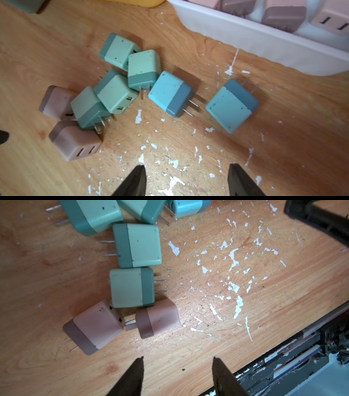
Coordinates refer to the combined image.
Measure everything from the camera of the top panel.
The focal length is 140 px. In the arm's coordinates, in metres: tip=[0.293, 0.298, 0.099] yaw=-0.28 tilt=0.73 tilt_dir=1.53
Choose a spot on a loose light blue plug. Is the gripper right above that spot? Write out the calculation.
Loose light blue plug: at (230, 107)
Where the gripper would land: (201, 152)
Gap right in the image ≈ 0.036 m
Gap up in the image ≈ 0.049 m
Image right, in the arm's axes = (cos(yaw), sin(yaw)) = (cos(-0.28), sin(-0.28)) = (0.961, -0.276)
Image up, in the arm's axes = (-sin(yaw), cos(yaw)) = (0.276, 0.961)
Move = gap right · image right + gap up · image up = 0.036 · (0.961, -0.276) + 0.049 · (0.276, 0.961) = (0.048, 0.037) m
Goal = tip + move = (0.293, 0.298) + (0.048, 0.037) = (0.341, 0.335) m
Distance to move = √(0.048² + 0.037²) = 0.061 m
Lined up (within 0.02 m)? 0.061 ≥ 0.02, so no
